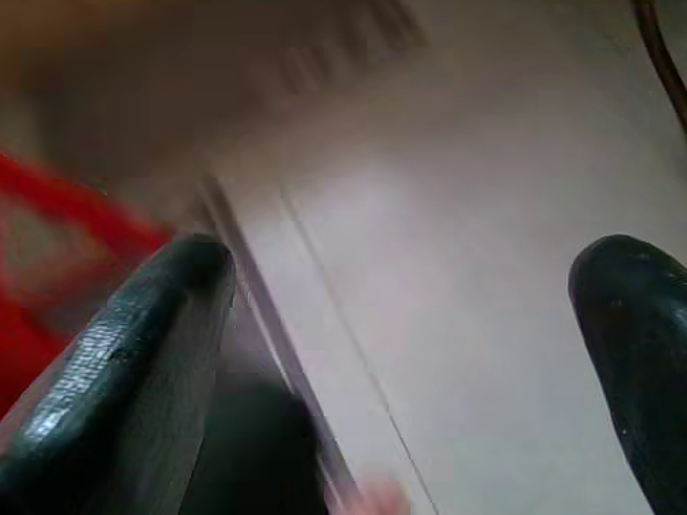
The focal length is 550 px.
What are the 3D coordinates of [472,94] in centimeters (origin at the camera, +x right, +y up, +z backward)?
(19.9, 25.3, -83.5)

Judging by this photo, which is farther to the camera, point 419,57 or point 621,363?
point 419,57

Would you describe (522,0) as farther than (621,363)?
Yes

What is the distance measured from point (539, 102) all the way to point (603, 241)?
0.788 meters

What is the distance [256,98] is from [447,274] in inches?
17.80

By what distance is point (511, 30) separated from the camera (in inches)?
33.54

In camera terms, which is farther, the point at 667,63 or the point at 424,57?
the point at 424,57

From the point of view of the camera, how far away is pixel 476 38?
86.2cm

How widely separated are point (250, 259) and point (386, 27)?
45.1 cm

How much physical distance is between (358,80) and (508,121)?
0.255 metres

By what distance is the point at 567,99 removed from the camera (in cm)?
80.0

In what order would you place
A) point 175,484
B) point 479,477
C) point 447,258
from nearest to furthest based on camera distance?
point 175,484 < point 479,477 < point 447,258

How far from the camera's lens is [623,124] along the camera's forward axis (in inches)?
30.62

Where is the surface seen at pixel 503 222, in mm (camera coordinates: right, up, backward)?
(229, 50, -776)

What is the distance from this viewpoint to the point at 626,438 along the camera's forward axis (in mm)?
80

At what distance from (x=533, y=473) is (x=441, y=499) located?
11.3 centimetres

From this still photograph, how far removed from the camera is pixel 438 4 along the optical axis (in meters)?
0.904

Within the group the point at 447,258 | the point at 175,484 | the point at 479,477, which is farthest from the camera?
the point at 447,258

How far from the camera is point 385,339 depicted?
29.97 inches

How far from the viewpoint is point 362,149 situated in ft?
2.804

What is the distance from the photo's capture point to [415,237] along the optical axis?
79.7 centimetres

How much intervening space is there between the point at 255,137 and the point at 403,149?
252mm

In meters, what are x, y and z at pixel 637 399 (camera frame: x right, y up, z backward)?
(0.042, -0.020, -0.077)
